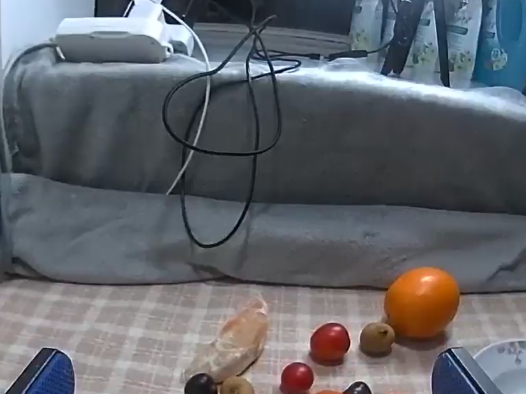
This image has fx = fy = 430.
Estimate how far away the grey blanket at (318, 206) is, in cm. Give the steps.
Physical span ≈ 21.5 cm
Edge pixels: (316, 284), (323, 70)
Span in the image = √((323 − 316)² + (284 − 70)²) = 214 px
Distance = focal length × physical span ÷ span in the image = 430 × 21.5 ÷ 214 = 43.2 cm
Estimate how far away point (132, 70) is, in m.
0.39
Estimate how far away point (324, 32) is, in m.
1.09
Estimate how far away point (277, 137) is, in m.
0.41
